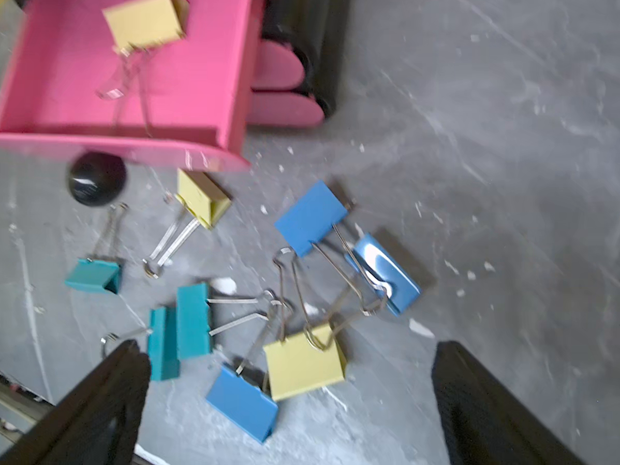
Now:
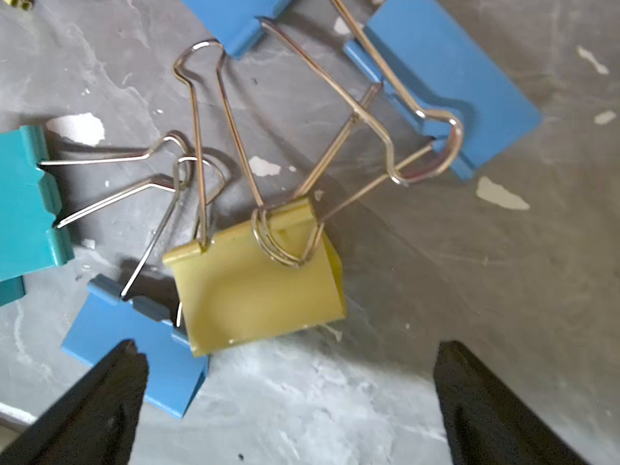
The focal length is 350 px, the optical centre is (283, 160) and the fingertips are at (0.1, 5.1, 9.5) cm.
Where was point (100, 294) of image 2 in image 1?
[227, 370]
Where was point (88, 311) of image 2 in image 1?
[219, 380]
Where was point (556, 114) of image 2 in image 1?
[438, 290]
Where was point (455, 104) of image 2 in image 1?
[388, 282]
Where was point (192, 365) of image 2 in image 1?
[270, 411]
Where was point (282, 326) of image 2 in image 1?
[315, 383]
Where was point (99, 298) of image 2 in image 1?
[226, 373]
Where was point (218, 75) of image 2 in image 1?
[292, 264]
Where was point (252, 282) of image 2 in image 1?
[302, 359]
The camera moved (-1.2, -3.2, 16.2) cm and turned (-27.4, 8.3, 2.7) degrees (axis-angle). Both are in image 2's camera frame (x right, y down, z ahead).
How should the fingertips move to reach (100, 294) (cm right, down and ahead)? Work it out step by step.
Match in image 1: (227, 370)
Lens distortion: small, but non-square pixels can throw off triangulation
Estimated depth ≈ 12.7 cm
Right of the camera ≈ -6.7 cm
Down from the camera ≈ 4.6 cm
Offset = (right, down, depth) - fingertips = (-6.7, 4.6, 12.7) - (0.1, 5.1, 9.5) = (-6.8, -0.5, 3.2) cm
Would closing now pinch that exact spot? no
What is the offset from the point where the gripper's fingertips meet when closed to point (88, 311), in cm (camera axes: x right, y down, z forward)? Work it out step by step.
Match in image 1: (219, 380)
Lens distortion: small, but non-square pixels can throw off triangulation
Estimated depth ≈ 12.9 cm
Right of the camera ≈ -7.2 cm
Down from the camera ≈ 5.2 cm
Offset = (right, down, depth) - fingertips = (-7.2, 5.2, 12.9) - (0.1, 5.1, 9.5) = (-7.3, 0.1, 3.4) cm
Would closing now pinch that exact spot? no
